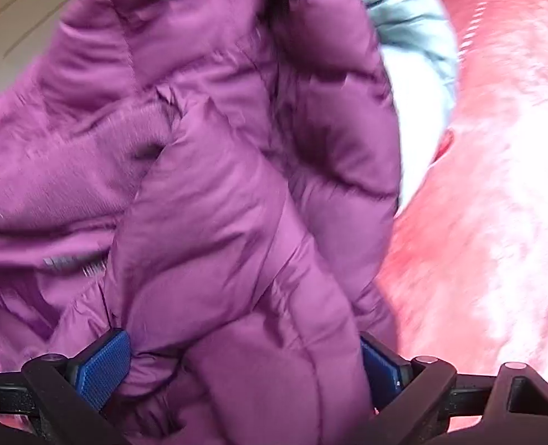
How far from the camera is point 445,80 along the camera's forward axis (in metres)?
0.283

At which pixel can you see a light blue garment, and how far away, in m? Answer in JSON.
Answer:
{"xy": [418, 31], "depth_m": 0.273}

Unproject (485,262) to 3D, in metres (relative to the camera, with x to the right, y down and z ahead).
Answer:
(0.135, 0.023, 0.236)

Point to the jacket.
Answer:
(219,164)

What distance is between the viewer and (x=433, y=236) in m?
0.255

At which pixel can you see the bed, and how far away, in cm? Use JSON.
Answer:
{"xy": [512, 164], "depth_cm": 26.9}

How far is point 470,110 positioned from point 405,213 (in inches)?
4.69

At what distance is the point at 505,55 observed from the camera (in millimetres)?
342

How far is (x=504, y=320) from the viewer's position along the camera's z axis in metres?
0.218

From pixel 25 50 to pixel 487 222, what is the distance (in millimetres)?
2797

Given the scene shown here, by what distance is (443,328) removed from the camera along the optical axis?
22.0 centimetres

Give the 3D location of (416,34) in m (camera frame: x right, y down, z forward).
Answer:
(0.108, -0.143, 0.274)

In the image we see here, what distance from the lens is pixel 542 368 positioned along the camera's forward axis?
0.213 meters

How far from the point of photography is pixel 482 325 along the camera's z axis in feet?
0.713

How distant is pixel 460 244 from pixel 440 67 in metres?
0.136

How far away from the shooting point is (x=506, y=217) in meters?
0.248

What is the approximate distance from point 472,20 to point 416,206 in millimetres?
293
